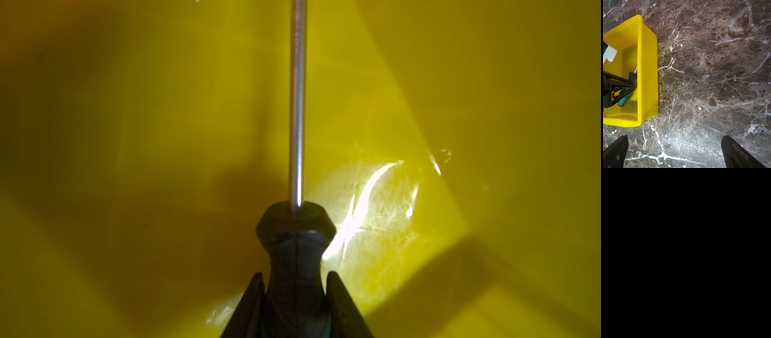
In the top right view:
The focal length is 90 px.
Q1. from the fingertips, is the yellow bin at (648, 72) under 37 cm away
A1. yes

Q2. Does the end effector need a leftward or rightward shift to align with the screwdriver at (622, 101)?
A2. left

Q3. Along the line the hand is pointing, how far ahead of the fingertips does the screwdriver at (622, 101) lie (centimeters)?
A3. approx. 16.0 cm

